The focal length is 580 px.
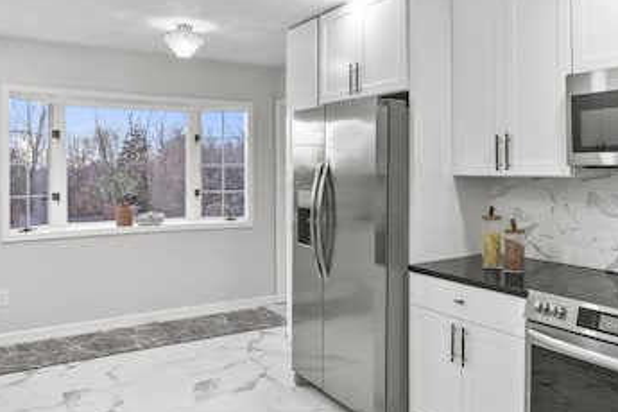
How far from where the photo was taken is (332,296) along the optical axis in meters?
3.40

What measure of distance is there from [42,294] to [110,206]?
91 centimetres

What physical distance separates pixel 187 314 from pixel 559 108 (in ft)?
13.2

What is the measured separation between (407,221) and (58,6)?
103 inches

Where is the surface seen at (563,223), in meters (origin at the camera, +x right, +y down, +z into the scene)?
(1.32, 0.09, 2.90)

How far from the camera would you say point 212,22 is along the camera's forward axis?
418cm

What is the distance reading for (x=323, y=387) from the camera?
3512 millimetres

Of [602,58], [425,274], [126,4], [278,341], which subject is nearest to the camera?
[602,58]

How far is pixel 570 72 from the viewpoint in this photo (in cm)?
247

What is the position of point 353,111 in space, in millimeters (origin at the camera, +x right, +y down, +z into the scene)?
(250, -510, 3128)

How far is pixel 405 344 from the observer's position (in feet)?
10.2

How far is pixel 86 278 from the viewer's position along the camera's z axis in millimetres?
5190

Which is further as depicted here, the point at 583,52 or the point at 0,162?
the point at 0,162

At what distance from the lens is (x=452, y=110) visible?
10.3 feet

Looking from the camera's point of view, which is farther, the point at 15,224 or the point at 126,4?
the point at 15,224

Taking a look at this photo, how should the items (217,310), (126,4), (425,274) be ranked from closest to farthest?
(425,274) < (126,4) < (217,310)

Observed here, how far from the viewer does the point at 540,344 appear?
2.28 meters

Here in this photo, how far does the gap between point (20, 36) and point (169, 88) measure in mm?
1191

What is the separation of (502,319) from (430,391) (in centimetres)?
68

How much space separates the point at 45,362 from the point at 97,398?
900mm

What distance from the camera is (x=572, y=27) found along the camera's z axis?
245 centimetres

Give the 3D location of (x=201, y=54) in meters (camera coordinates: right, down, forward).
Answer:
(-0.94, -1.37, 5.34)

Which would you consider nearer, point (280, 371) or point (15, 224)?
point (280, 371)
